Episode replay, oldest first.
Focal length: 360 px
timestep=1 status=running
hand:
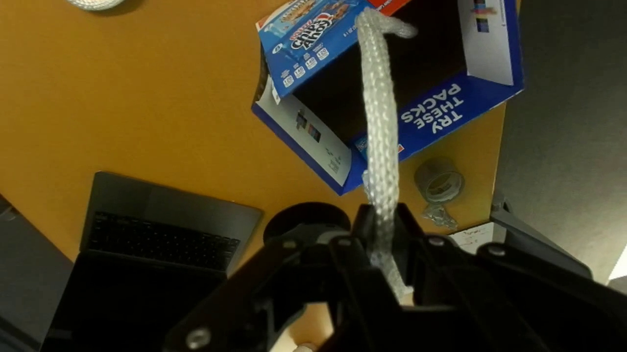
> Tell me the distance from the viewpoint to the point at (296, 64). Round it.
~14 inches.
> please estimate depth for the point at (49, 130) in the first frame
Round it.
~22 inches.
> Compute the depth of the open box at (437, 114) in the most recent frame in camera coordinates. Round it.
~17 inches.
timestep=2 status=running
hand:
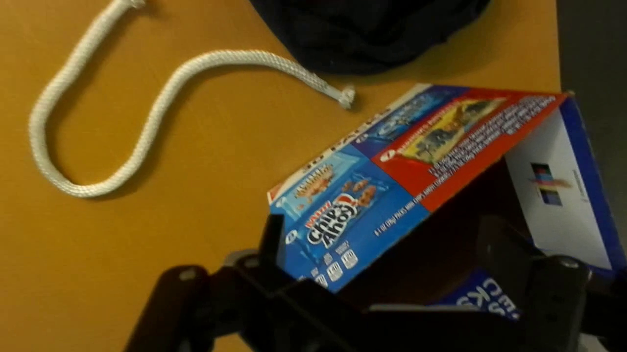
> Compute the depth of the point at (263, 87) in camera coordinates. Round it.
~16 inches.
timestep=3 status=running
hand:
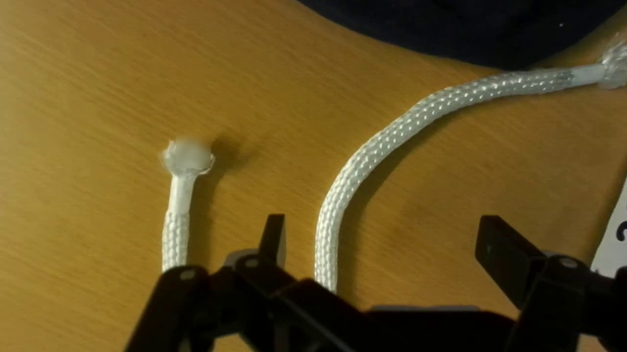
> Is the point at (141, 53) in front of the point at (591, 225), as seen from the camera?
Yes.
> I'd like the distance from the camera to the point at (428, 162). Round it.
~8 inches.
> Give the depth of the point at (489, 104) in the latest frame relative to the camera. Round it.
~8 inches.
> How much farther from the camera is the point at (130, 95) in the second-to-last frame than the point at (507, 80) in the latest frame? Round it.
8 inches.
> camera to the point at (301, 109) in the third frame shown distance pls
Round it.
~8 inches.
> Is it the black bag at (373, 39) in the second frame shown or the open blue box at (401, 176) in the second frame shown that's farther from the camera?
The black bag.
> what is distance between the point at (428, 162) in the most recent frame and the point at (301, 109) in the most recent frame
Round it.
~3 inches.
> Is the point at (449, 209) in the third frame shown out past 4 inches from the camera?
Yes.
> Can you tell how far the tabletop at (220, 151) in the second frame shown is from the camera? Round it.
~17 inches.
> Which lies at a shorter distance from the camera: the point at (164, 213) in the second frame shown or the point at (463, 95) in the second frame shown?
The point at (463, 95) in the second frame shown.
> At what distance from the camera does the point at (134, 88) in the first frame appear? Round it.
~21 inches.
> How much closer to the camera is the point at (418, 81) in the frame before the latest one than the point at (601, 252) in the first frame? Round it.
96 inches.
